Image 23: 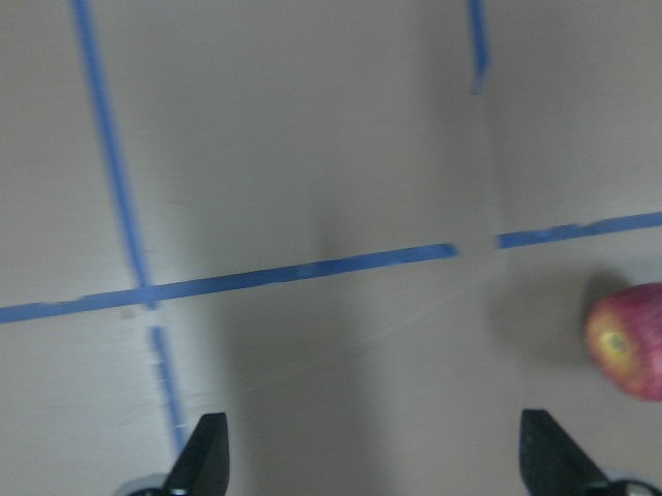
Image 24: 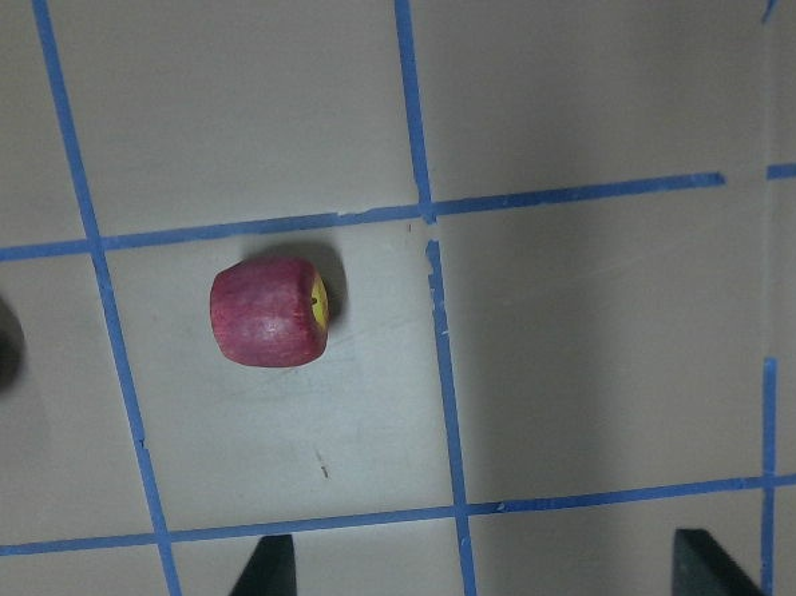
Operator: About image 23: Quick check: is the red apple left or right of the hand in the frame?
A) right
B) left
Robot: A)
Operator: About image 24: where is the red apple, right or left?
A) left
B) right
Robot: A)
